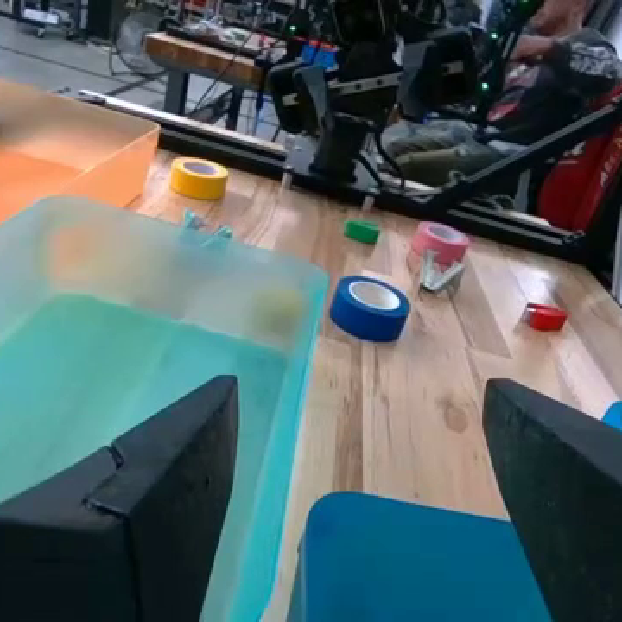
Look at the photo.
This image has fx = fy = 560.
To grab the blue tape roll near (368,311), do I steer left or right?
It's right for the blue tape roll near (368,311).
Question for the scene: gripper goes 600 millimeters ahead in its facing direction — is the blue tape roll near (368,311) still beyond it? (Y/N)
N
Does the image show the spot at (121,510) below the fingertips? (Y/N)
Y.
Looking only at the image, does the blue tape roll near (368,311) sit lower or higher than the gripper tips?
The blue tape roll near (368,311) is higher in the image.
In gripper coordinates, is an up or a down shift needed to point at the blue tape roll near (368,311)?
Go down.
